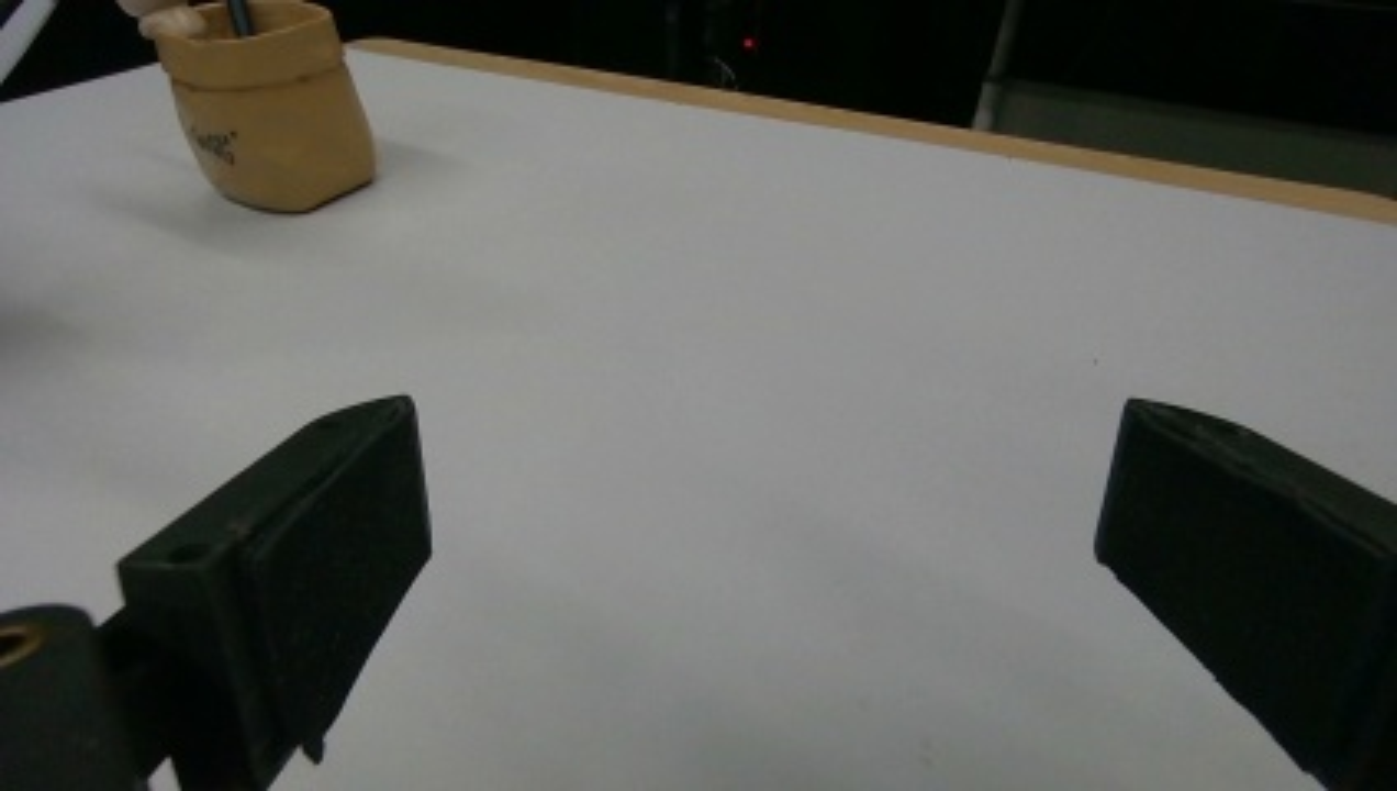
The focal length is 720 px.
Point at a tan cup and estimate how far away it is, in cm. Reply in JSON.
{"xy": [275, 123], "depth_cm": 31.1}
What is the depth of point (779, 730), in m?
0.15
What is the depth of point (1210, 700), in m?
0.15
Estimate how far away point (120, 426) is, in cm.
22.0
